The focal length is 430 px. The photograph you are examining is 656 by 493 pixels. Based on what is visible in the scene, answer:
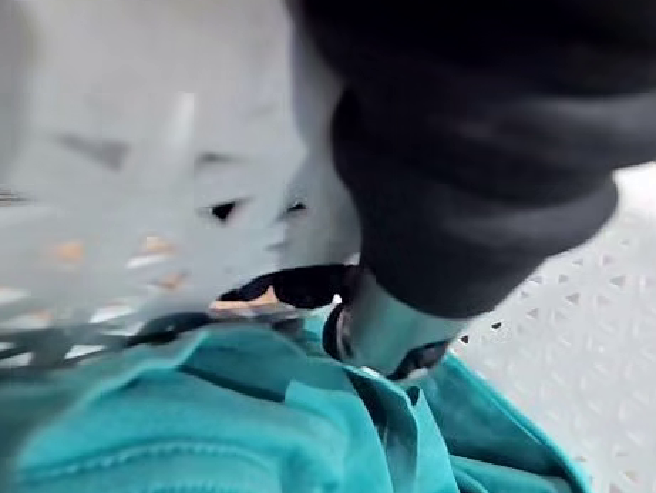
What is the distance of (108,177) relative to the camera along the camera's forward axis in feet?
0.22

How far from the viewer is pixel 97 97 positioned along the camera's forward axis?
5.7 centimetres

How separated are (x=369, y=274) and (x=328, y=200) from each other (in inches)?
0.69

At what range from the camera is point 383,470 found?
4.78 inches

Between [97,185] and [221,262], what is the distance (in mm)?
32

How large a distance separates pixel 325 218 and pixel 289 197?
0.01m

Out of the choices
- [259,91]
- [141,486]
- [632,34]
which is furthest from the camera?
[141,486]

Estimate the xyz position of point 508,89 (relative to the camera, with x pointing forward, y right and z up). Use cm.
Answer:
(4.8, 1.9, 1.7)

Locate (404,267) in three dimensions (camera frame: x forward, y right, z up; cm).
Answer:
(7.3, 1.3, -0.4)

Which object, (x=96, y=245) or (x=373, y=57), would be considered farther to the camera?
(x=96, y=245)

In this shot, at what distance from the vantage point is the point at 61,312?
0.295 feet

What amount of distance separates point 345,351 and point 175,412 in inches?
1.59

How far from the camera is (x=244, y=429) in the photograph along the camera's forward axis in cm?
9.3

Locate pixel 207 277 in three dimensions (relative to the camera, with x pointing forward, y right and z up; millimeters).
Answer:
(94, -27, -7)

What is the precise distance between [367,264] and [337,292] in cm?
2.5

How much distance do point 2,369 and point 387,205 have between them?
96 mm

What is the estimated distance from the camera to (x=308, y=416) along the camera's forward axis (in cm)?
10.3

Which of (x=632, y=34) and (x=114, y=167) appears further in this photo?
(x=114, y=167)

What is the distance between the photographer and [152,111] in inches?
2.41

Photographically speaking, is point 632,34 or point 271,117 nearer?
point 632,34

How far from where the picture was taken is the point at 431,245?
0.220 ft

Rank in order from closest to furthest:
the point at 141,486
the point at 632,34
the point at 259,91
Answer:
the point at 632,34, the point at 259,91, the point at 141,486

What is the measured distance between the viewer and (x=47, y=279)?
0.254 feet
